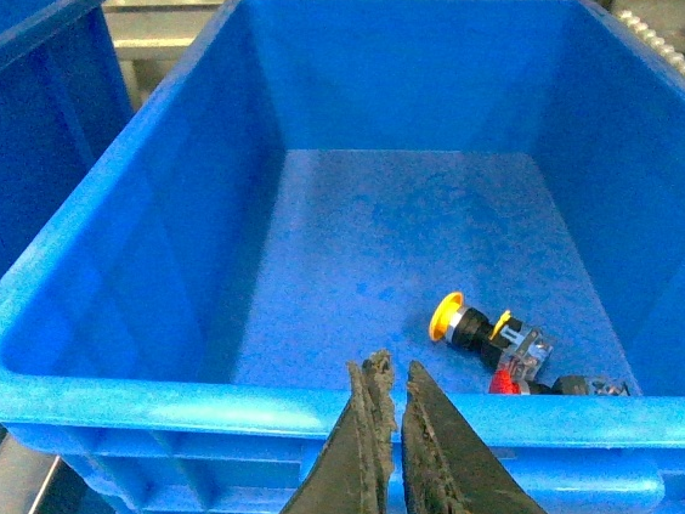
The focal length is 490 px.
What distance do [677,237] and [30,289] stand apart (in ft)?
1.103

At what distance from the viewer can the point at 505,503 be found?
62 mm

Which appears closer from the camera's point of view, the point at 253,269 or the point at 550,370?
the point at 550,370

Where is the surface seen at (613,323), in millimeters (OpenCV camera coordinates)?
(203, 50, 354)

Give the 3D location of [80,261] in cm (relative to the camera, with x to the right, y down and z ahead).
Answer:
(-10.6, 0.2, 19.9)

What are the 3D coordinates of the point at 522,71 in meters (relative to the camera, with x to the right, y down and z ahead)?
(0.186, -0.192, 0.497)

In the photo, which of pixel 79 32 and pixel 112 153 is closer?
pixel 112 153

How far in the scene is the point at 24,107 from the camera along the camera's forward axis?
1.277 feet

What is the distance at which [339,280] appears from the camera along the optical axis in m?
0.413

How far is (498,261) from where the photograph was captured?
42.3 cm

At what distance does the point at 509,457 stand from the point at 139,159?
0.720ft

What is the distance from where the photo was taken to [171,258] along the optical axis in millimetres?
295

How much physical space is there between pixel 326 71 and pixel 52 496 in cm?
43.8

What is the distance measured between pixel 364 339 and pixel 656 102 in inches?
10.14

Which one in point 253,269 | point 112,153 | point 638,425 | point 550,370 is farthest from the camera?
point 253,269

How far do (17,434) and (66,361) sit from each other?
1.38 inches

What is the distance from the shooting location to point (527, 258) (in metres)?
0.425

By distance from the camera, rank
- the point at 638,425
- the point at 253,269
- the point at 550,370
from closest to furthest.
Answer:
the point at 638,425, the point at 550,370, the point at 253,269

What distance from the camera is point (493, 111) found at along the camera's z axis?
20.76 inches

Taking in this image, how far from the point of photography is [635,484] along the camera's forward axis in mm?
135

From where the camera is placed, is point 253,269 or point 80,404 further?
point 253,269

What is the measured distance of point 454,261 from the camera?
1.398ft

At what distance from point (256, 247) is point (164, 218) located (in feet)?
0.551
